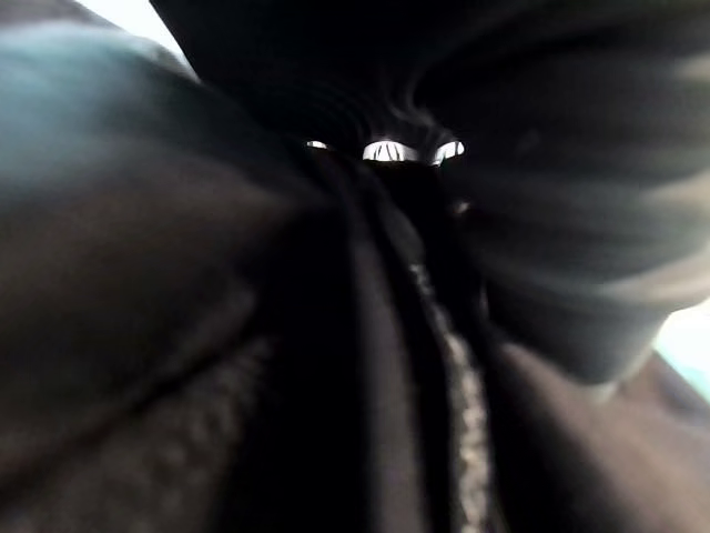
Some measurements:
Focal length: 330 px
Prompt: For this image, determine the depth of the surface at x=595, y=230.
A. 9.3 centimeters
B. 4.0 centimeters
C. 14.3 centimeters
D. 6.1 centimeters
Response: D

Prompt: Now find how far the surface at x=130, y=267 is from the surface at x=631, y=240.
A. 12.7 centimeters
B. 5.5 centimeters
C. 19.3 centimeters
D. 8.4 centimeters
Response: D

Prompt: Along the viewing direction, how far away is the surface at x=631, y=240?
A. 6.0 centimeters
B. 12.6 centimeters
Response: A

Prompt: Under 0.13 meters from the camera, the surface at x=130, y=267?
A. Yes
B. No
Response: A

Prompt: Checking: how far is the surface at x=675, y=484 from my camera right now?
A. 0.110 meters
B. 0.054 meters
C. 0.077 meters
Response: B

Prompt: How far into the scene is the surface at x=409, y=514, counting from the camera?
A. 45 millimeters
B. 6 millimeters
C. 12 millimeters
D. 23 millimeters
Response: A

